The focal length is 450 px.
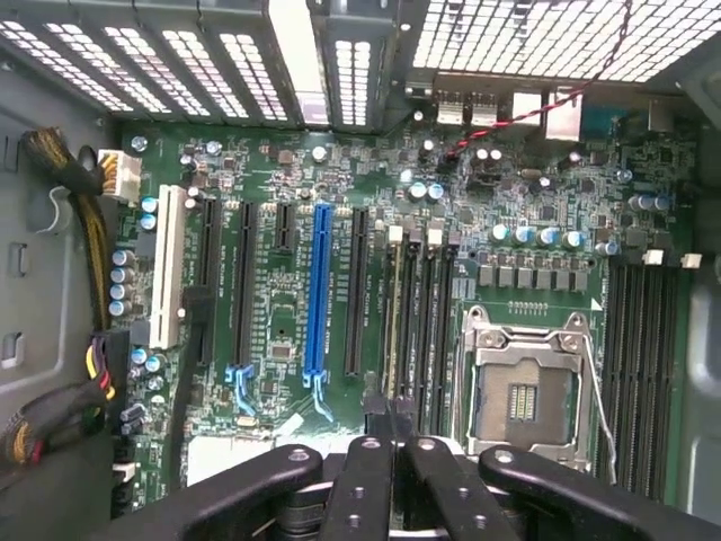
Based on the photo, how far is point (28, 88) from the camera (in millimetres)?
187

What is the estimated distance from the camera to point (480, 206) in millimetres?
249

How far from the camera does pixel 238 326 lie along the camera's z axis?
0.240m

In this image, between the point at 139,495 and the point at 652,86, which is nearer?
the point at 652,86

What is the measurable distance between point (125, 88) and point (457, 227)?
0.180 m

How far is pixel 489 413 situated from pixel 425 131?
161 millimetres

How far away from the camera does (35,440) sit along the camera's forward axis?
178 millimetres

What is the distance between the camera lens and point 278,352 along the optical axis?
0.247 m

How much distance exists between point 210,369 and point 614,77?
10.01 inches

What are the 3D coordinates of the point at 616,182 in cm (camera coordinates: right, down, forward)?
(14.6, -5.3, 24.9)

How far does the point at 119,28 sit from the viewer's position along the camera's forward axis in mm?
153

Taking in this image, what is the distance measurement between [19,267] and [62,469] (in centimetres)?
8.8

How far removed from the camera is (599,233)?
246 mm

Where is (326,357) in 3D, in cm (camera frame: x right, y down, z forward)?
(-1.9, 4.6, 24.8)

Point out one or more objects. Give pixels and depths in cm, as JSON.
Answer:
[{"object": "motherboard", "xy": [282, 158], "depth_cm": 24.6}, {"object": "ram", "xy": [394, 302], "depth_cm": 24.6}]

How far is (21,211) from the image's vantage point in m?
0.189

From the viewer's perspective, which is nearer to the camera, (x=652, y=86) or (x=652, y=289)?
(x=652, y=86)
